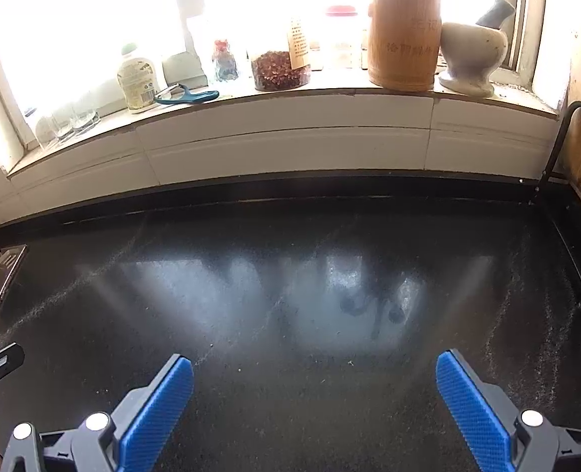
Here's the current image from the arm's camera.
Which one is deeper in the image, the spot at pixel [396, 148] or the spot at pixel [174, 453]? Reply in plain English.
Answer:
Farther: the spot at pixel [396, 148]
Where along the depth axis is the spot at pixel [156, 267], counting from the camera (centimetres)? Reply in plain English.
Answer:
It's roughly 43.5 centimetres from the lens.
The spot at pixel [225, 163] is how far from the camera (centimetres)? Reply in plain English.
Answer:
Close to 47.4 centimetres.
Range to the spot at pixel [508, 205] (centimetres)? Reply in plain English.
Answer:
About 42.4 centimetres.
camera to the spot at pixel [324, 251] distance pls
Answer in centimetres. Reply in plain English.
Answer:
Roughly 40.9 centimetres.
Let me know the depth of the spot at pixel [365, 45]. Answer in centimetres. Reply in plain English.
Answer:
36.8 centimetres, roughly.
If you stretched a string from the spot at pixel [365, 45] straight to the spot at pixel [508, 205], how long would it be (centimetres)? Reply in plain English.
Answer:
Best guess: 34.5 centimetres.
